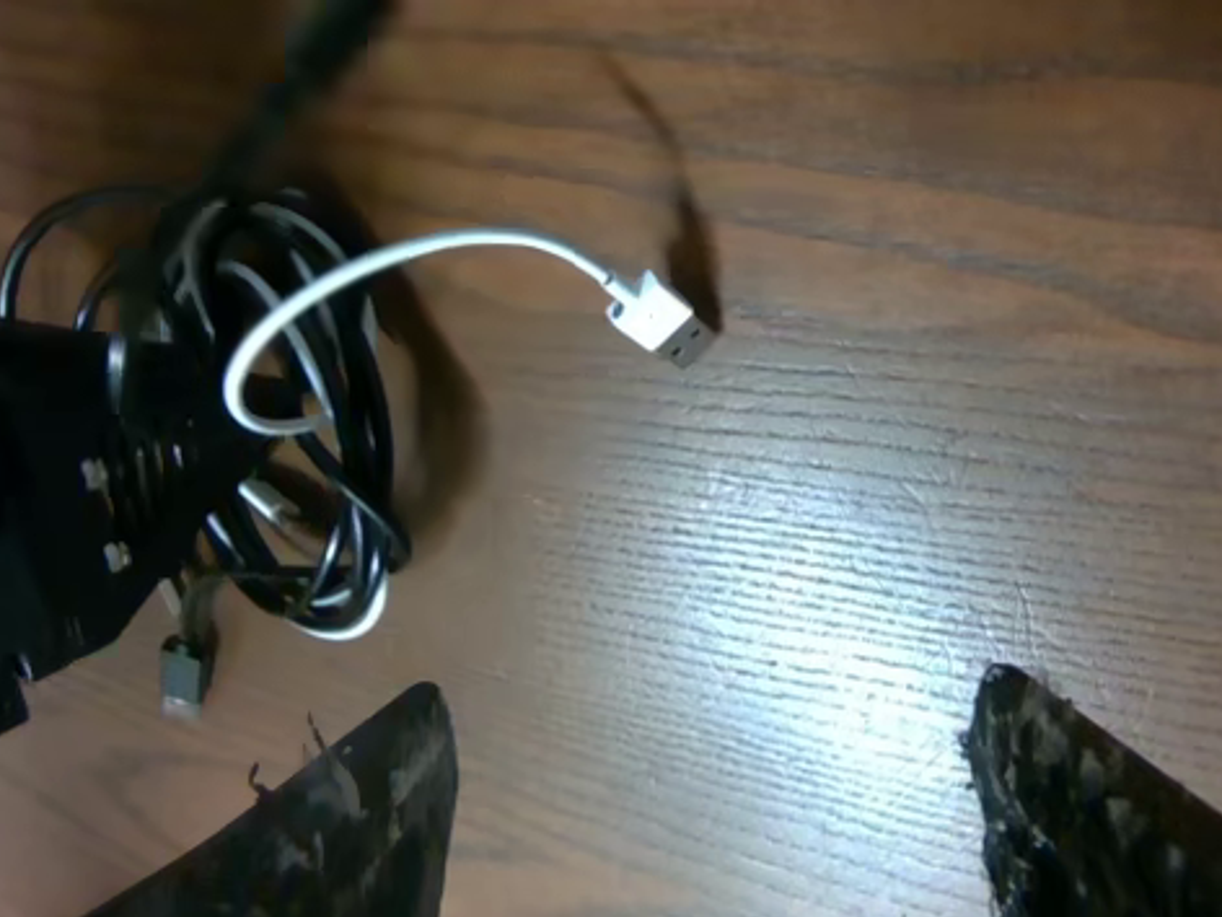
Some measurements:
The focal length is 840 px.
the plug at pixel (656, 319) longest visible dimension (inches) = 1.0
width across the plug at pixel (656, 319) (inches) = 0.6
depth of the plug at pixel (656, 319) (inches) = 7.5
